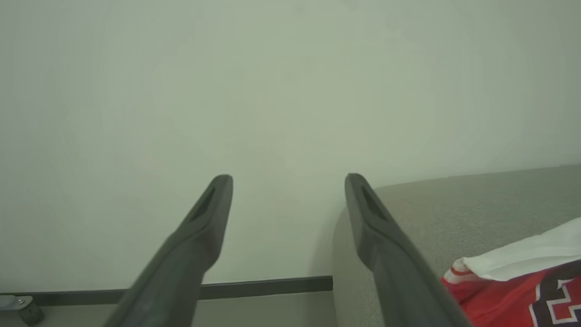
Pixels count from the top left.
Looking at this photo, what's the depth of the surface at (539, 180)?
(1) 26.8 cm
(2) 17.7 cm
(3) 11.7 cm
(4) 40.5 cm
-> (4)
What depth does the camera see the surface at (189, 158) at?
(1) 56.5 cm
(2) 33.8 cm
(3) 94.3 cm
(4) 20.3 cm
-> (1)
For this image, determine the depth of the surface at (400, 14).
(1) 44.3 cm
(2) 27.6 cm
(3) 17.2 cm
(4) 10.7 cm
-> (1)
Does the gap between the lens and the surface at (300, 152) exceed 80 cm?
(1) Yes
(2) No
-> (2)
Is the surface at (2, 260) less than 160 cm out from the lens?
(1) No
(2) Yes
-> (2)
